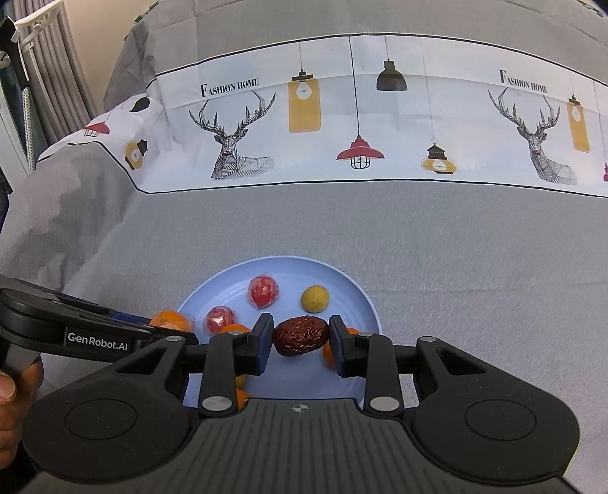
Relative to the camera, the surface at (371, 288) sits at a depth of 0.283 m.
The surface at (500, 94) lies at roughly 0.382 m from the camera.
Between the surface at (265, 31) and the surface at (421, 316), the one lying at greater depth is the surface at (265, 31).
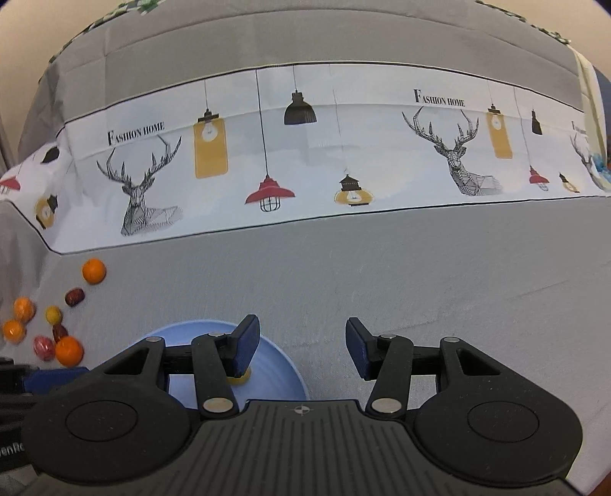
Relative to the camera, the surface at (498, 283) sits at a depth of 0.299 m.
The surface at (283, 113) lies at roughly 0.462 m from the camera.
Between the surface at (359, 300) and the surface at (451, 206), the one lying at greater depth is the surface at (451, 206).
